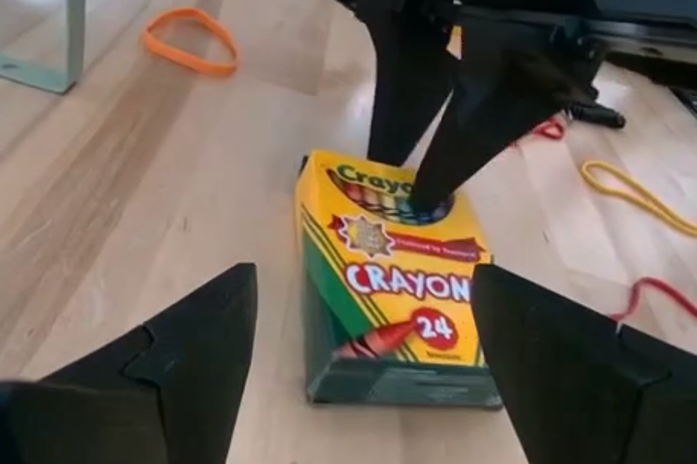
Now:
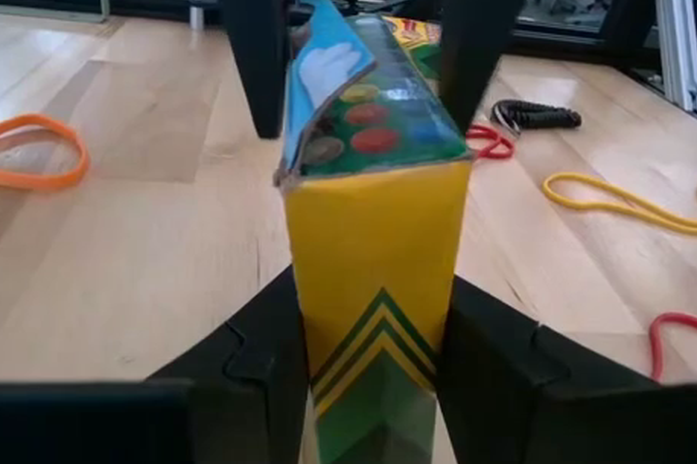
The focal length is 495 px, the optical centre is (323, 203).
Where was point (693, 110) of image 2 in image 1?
out of view
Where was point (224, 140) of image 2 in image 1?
[338, 68]
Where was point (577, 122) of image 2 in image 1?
[621, 125]
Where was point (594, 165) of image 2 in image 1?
[625, 161]
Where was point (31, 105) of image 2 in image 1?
out of view
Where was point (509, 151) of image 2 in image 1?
[560, 134]
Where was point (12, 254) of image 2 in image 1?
[195, 117]
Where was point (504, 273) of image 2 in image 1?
[539, 221]
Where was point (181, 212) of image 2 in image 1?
[310, 116]
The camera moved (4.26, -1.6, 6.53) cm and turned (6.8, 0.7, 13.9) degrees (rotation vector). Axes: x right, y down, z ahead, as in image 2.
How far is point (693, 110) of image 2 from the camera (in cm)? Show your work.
Match in image 1: out of view, so can't triangulate
Depth by eye ≈ 41.4 cm
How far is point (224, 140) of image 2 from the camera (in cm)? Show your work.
Match in image 1: (338, 68)
Lens distortion: small
Corrected for the turn = (338, 68) rotated by (-6.8, -0.7, -13.9) degrees = (307, 130)
Parallax in x = 307 - 224 = 83 px
Pixels from centre = 307 - 323 = -16 px
Depth = (focal length * move right - pixels from centre * move ahead) / parallax = (495 * 4.26 - (-16) * 6.53) / 83 = (2108.7 - (-104.48)) / 83 = 2213.18 / 83 = 26.7 cm
